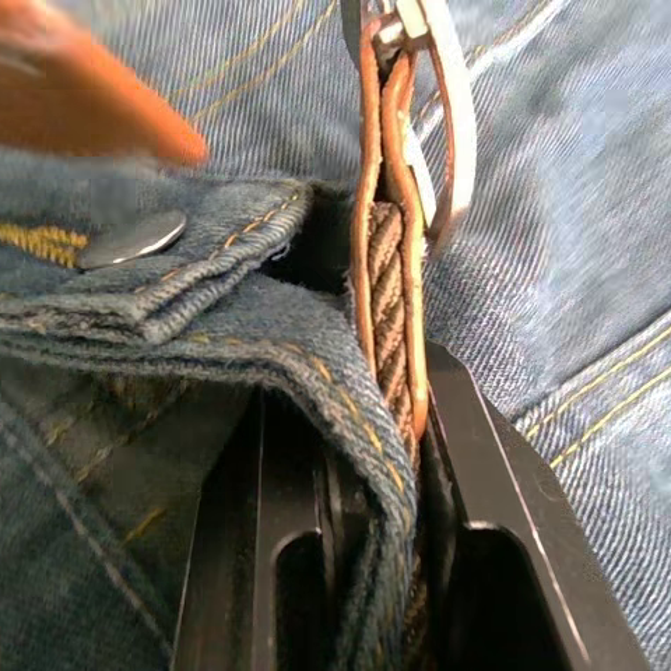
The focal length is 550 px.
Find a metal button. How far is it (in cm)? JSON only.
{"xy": [133, 238], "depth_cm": 8.1}
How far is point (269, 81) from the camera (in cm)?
12.1
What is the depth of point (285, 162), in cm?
11.3
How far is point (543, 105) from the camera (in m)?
0.119
